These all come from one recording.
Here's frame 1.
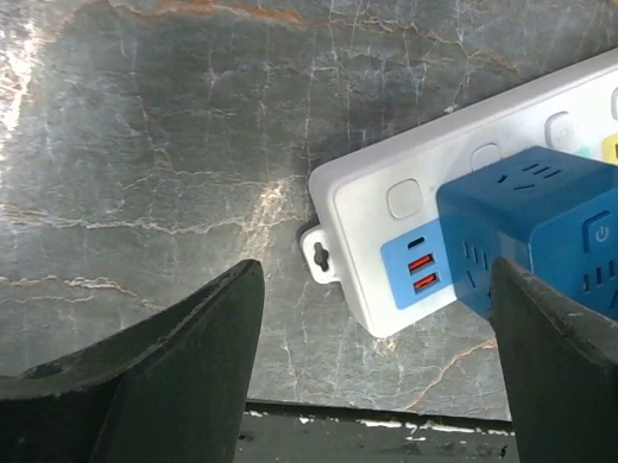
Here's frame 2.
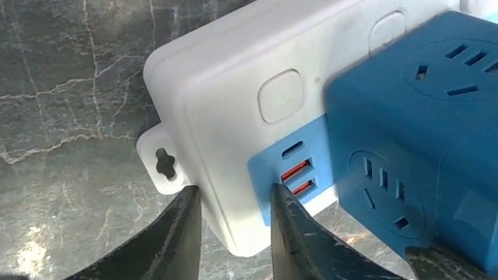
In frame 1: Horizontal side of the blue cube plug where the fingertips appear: left
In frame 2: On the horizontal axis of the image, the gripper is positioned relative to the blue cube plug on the left.
